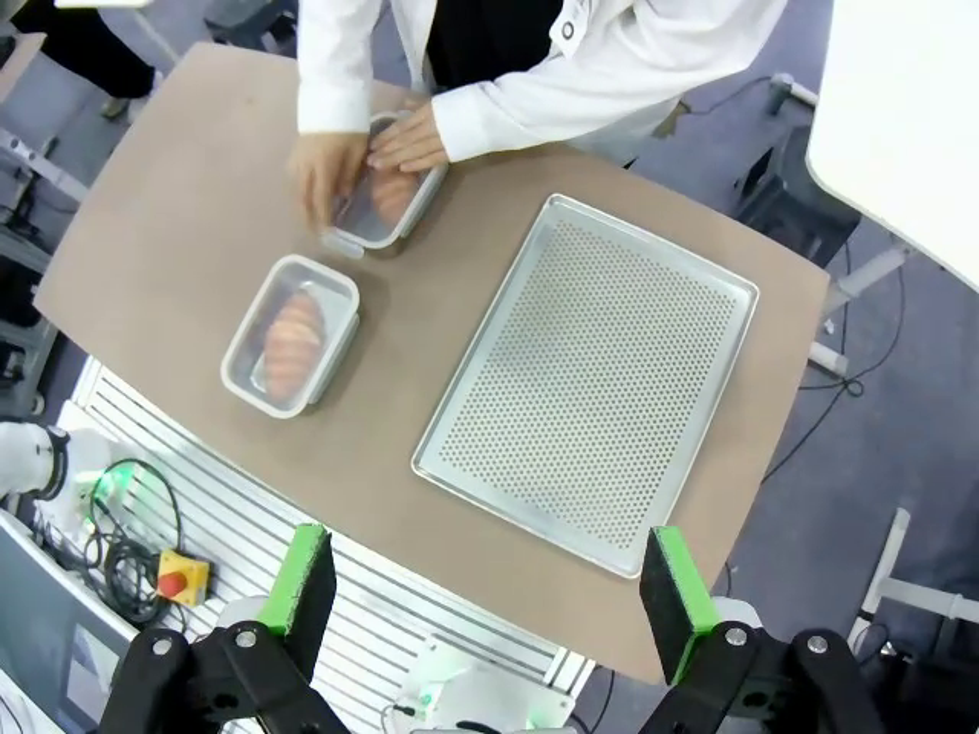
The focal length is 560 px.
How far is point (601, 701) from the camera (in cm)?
142.5
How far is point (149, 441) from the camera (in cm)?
84.9
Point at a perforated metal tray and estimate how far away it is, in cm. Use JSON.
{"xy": [589, 375], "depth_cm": 67.3}
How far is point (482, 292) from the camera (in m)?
0.703
